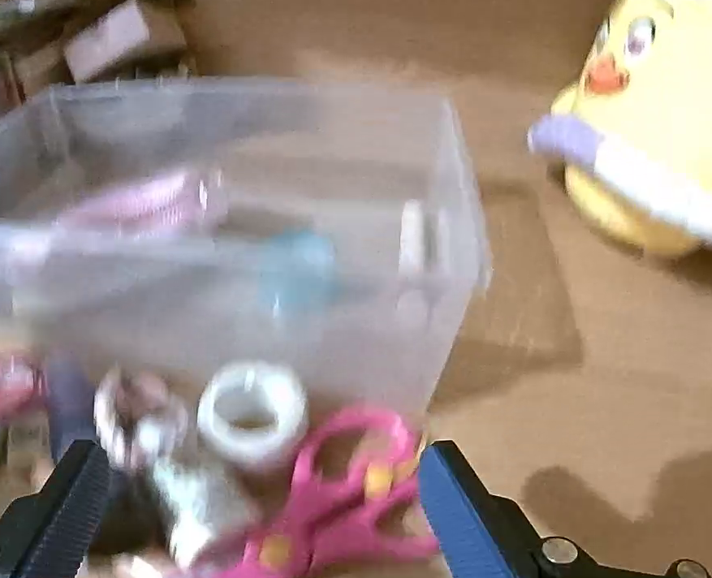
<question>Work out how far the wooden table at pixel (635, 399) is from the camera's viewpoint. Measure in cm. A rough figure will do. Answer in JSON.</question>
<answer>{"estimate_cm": 21}</answer>
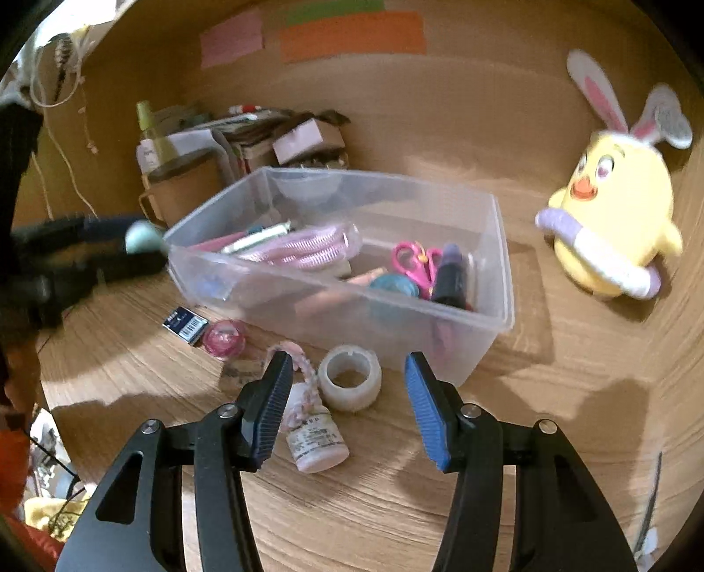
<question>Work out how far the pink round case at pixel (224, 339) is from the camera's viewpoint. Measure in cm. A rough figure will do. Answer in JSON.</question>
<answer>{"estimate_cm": 20}</answer>
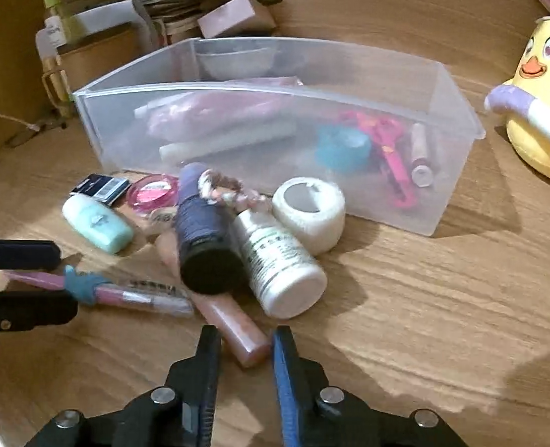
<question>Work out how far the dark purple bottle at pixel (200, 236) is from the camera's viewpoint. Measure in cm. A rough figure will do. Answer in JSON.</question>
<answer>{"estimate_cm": 12}</answer>
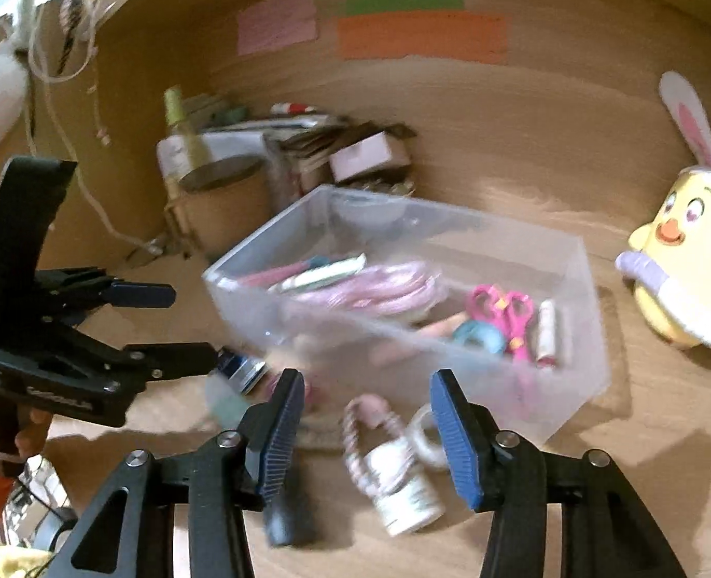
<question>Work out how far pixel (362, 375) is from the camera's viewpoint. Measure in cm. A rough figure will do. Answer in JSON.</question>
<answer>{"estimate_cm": 21}</answer>
